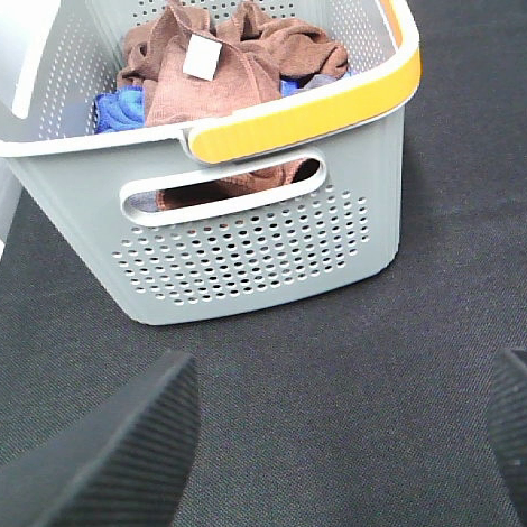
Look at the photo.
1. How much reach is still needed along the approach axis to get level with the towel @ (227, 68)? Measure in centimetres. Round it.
42 centimetres
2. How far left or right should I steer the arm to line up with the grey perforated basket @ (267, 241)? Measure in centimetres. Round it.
left 5 centimetres
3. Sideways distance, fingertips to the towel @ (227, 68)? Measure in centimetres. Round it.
left 10 centimetres
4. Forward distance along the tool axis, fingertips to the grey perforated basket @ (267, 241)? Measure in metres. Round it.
0.25 metres
